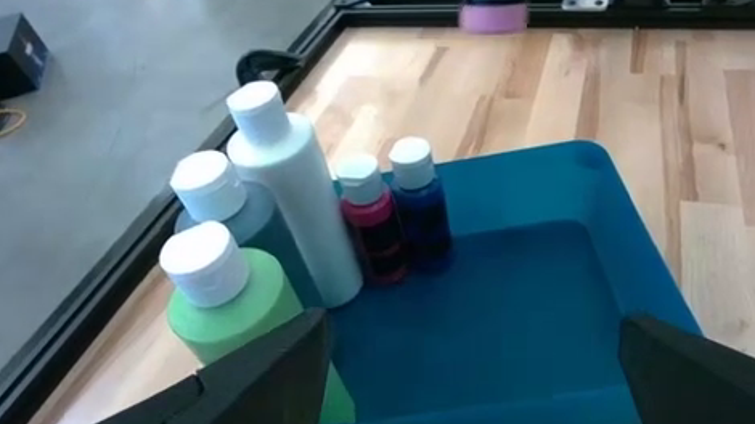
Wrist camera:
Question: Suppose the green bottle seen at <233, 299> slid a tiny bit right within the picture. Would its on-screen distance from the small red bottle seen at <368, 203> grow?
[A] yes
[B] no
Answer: [B]

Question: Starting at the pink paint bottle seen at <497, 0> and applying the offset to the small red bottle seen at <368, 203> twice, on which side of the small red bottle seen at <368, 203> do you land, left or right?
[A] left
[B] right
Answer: [A]

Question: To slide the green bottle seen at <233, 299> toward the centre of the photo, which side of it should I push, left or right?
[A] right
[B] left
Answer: [B]

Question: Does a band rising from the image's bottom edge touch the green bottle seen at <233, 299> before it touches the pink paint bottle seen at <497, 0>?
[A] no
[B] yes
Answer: [B]

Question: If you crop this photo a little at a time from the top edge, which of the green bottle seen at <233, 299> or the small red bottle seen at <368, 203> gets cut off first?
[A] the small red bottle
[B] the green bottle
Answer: [A]

